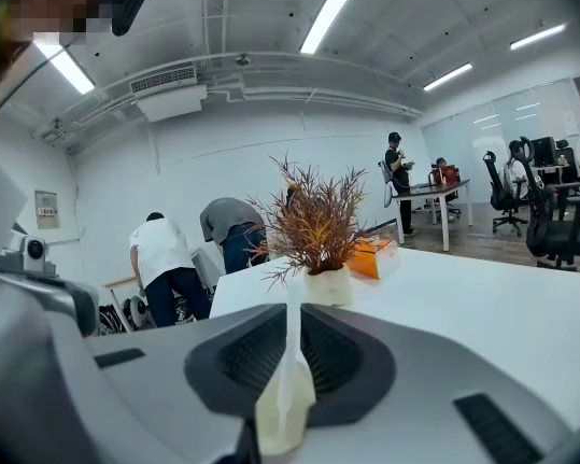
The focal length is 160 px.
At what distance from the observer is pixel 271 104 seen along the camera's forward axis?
2494 mm

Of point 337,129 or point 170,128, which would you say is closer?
point 170,128

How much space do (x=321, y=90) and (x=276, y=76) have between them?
0.843 metres

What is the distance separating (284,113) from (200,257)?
114.41 inches

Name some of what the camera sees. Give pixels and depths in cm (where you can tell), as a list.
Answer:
- toothbrush [290, 379]
- orange box [372, 257]: 33.6 cm

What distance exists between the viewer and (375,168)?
3363 millimetres

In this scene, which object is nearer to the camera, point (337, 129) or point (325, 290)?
point (325, 290)

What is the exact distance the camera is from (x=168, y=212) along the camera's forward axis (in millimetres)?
2179

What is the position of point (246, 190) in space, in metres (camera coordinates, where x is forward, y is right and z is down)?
(2.541, -0.705, -0.683)

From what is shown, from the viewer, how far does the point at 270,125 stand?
2536 mm

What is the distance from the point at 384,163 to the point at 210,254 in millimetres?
3198

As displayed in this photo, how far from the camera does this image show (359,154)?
319.3 centimetres

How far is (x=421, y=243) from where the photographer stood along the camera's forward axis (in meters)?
2.201

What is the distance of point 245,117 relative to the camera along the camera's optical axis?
2.385 m

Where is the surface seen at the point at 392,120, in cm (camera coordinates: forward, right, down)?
(351.9, 289.2, -312.2)

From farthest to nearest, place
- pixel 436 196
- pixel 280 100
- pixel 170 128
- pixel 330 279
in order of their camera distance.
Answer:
pixel 280 100
pixel 170 128
pixel 436 196
pixel 330 279

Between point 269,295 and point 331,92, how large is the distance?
333.0cm

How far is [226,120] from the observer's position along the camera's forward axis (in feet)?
7.518
